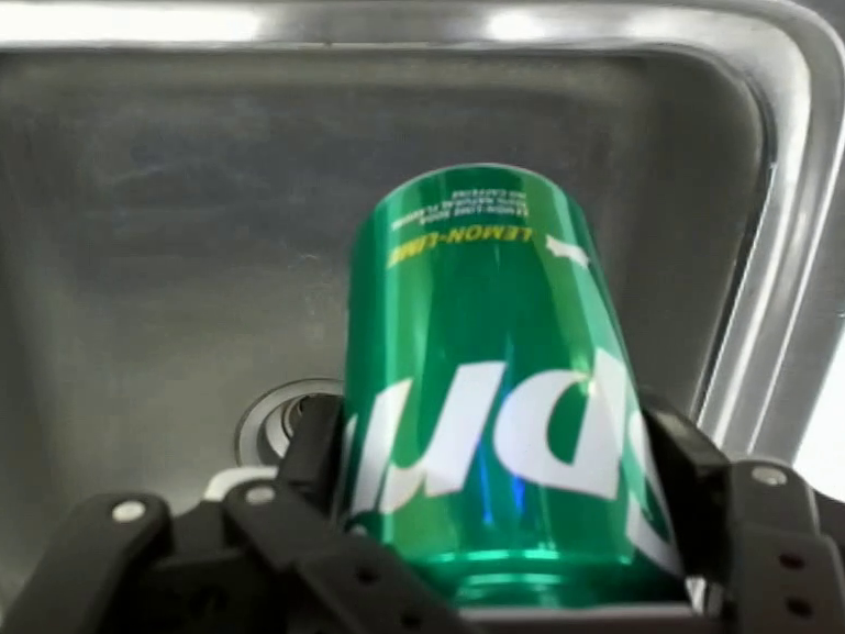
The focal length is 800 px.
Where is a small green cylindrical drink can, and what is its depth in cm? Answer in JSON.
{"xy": [501, 481], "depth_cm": 12.3}
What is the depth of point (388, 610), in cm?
8.7
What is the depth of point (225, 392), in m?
0.520
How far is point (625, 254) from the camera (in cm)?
43.6
